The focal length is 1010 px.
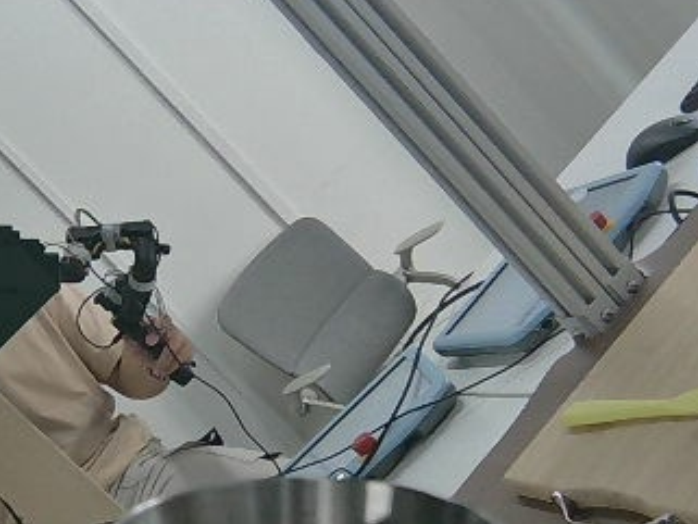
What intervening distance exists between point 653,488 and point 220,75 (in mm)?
2366

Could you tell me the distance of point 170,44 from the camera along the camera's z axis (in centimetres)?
274.3

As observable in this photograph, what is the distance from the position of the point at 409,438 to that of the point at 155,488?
0.605 m

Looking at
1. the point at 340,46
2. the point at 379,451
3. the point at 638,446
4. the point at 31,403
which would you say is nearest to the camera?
the point at 638,446

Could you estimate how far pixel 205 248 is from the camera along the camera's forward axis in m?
2.701

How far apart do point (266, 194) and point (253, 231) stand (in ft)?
0.351

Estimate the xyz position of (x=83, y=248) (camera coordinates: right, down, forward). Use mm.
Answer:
(-356, -19, 1337)

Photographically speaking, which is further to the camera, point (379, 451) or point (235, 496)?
point (379, 451)

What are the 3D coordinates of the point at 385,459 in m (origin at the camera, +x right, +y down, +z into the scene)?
(0.043, 0.230, 1.175)

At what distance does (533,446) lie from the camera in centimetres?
70.4

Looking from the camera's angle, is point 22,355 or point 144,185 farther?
point 144,185

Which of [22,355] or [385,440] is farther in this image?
[22,355]

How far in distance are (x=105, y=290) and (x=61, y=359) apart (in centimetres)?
44.3

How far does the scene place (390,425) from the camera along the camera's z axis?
1204 mm

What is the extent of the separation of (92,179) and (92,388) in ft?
3.216

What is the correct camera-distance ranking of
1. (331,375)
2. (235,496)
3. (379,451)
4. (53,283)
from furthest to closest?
(331,375), (53,283), (379,451), (235,496)

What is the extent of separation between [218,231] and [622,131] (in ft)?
4.448

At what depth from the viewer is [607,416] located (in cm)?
65.3

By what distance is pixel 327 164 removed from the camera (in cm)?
287.5

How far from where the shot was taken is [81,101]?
2622mm

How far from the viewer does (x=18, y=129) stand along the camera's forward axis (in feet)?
8.355

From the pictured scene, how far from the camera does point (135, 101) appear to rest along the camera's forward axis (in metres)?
2.681

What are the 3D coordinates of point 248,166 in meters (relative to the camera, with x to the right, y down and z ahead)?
(-0.273, -0.260, 2.772)
